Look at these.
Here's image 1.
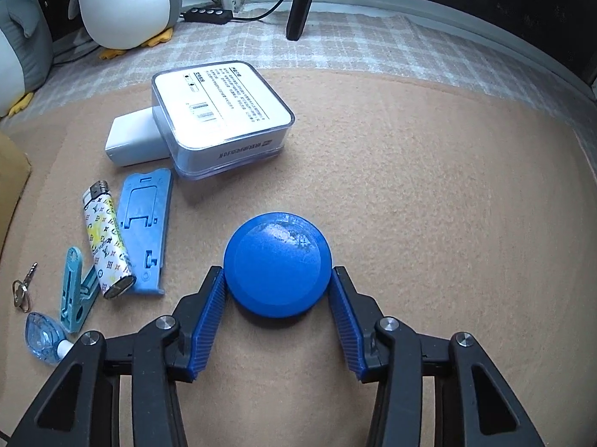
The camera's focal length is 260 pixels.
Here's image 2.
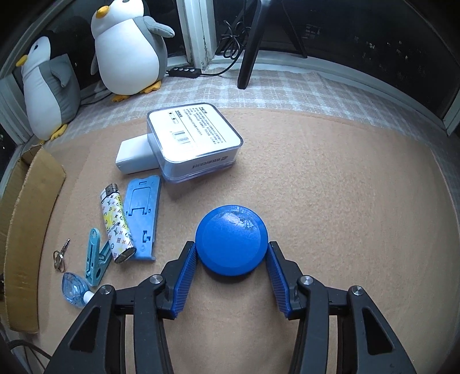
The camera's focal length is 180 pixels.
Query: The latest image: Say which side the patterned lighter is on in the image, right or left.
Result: left
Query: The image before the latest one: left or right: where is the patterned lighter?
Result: left
